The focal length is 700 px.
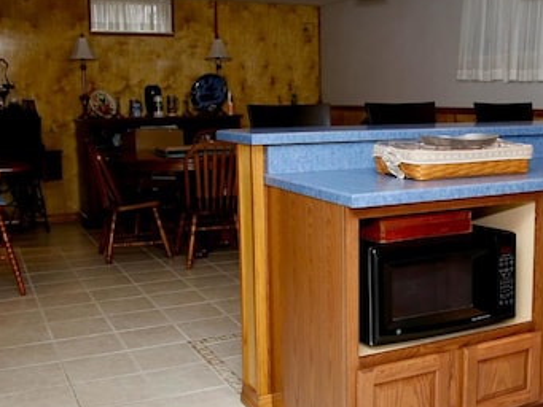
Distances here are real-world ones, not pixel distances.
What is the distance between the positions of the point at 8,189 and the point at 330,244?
5.85 metres

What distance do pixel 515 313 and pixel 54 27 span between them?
636 cm

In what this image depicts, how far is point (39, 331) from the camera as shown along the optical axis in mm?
3855

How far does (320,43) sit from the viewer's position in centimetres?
866

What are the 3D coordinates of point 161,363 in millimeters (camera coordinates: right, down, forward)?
(-504, 742, 3344)

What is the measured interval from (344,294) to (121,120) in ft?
17.9

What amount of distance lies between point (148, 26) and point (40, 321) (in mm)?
4666

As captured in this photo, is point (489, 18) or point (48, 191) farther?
point (48, 191)

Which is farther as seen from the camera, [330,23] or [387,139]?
[330,23]

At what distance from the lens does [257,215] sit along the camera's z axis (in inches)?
102

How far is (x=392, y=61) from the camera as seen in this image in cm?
727

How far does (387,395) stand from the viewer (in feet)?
7.19

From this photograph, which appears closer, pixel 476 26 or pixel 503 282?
pixel 503 282

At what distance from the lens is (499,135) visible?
287 centimetres

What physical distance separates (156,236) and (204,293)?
1518 mm

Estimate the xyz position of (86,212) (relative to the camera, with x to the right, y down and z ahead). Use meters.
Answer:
(-1.84, 0.08, 7.24)

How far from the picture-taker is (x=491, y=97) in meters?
5.92

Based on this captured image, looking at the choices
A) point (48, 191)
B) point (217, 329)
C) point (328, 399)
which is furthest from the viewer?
point (48, 191)

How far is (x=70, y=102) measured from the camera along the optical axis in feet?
25.1

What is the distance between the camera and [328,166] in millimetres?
2637

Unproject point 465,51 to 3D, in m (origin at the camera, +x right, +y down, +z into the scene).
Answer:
(1.74, -1.36, 6.08)

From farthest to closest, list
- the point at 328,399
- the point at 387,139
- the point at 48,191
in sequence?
1. the point at 48,191
2. the point at 387,139
3. the point at 328,399

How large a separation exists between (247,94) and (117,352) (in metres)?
5.34
